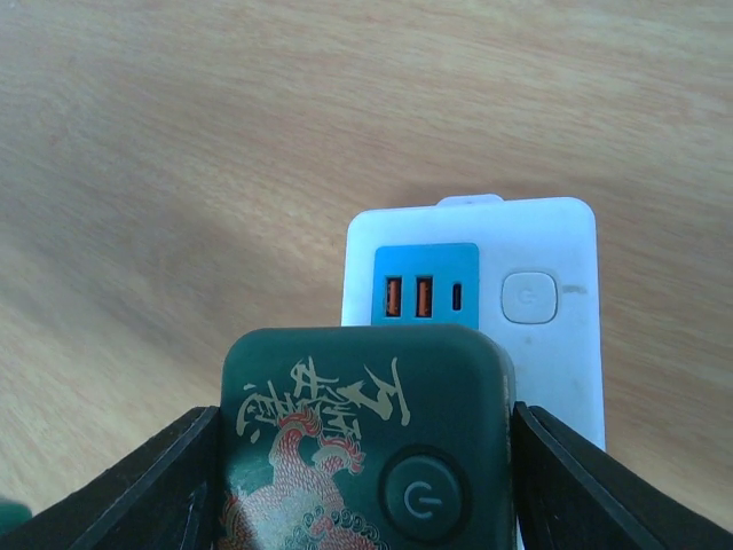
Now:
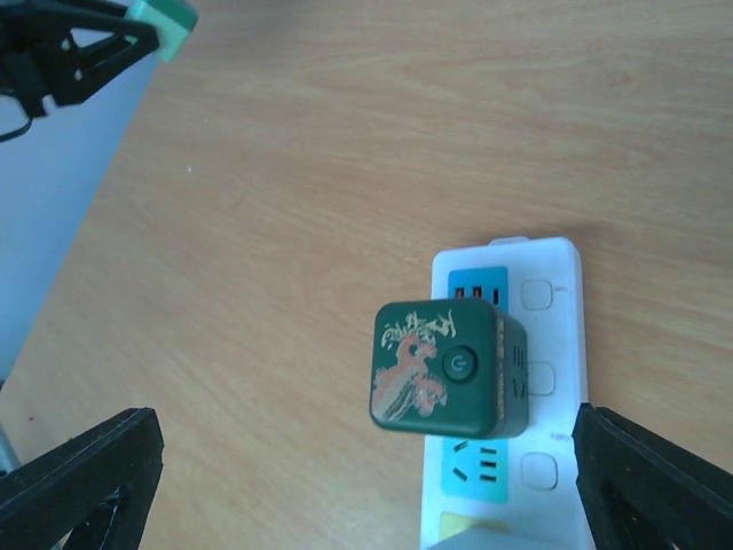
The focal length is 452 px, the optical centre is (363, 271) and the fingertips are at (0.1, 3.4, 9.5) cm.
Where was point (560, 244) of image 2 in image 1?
[574, 212]
